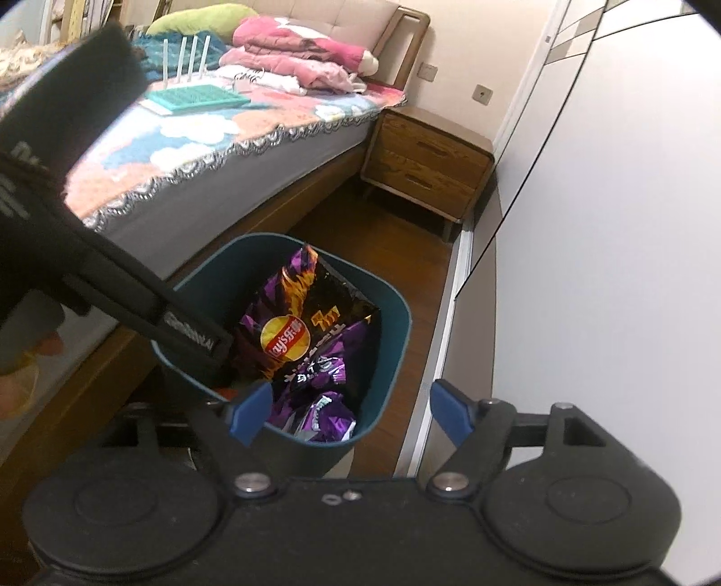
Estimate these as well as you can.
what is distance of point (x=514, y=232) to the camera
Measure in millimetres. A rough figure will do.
688
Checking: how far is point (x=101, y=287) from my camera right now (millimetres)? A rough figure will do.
86
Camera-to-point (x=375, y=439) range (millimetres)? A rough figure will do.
763
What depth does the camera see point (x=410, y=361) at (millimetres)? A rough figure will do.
949
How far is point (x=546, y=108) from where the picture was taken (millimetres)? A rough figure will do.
743
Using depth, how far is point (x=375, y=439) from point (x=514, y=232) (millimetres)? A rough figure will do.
581
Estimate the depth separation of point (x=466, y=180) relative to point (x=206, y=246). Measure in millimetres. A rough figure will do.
662
